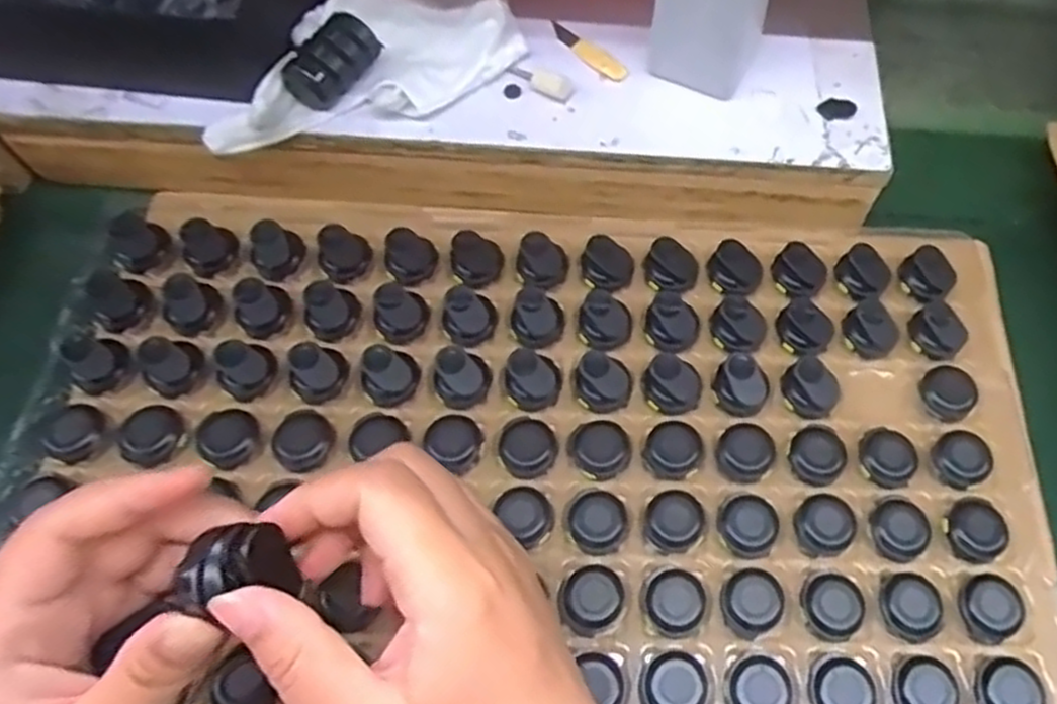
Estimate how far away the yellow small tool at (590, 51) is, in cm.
46.0
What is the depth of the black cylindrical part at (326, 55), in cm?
42.6
